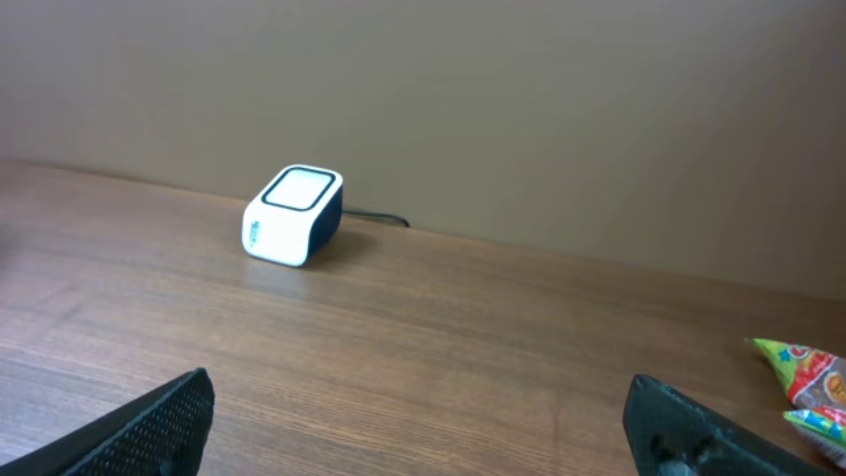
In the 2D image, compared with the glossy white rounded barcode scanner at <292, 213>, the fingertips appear lower.
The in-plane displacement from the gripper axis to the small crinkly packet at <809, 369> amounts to 33.5 centimeters to the right and 18.5 centimeters down.
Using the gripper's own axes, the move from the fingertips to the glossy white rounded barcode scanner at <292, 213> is 14.9 centimeters to the left, 11.1 centimeters down and 39.1 centimeters forward.
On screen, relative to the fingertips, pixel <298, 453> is lower.
